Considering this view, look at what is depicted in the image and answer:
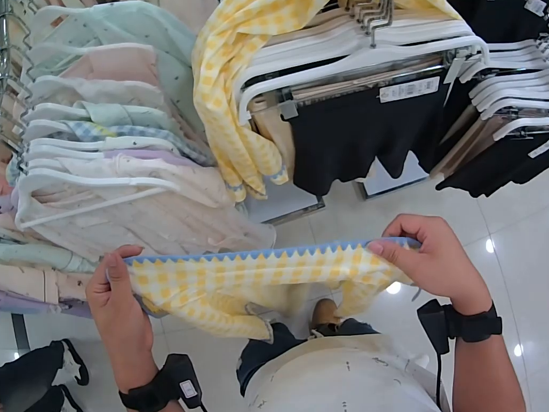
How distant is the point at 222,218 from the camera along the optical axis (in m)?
0.750

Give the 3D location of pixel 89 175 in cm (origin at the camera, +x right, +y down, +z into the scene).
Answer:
(-27.4, -4.0, 42.8)

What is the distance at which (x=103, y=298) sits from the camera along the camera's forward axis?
0.310 meters

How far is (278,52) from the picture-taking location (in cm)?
36.6

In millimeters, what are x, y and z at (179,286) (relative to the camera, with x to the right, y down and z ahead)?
(-106, 90, 349)

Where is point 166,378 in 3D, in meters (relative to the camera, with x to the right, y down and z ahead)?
(-0.129, 0.202, 0.332)

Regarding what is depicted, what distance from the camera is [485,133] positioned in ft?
1.777

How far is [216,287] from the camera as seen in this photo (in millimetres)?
370

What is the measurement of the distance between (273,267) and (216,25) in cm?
28.9

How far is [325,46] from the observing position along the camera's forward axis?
355mm

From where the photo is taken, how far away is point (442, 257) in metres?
0.315

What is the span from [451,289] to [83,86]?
0.626 meters

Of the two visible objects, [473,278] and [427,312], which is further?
[427,312]

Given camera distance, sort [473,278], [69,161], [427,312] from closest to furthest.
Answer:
[473,278], [427,312], [69,161]

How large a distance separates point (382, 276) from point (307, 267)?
9.1 cm

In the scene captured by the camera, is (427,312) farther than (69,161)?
No

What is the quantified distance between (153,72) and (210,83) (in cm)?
28.8

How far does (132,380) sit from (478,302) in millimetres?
391

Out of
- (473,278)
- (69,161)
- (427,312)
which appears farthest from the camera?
(69,161)

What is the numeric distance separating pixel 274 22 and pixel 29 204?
1.570 ft

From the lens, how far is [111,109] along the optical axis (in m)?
0.476

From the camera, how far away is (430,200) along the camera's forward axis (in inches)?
51.96

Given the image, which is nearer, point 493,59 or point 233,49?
point 233,49
